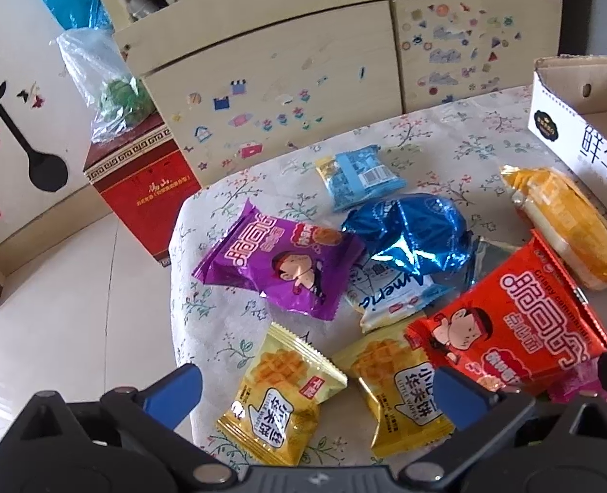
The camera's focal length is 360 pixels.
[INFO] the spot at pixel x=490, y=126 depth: 365 mm
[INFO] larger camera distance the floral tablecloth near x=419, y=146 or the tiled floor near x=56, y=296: the tiled floor
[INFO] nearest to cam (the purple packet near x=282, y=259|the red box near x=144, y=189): the purple packet
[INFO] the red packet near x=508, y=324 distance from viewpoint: 173 mm
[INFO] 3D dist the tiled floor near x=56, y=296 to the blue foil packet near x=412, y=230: 966 mm
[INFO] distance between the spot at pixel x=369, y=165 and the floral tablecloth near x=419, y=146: 78 mm
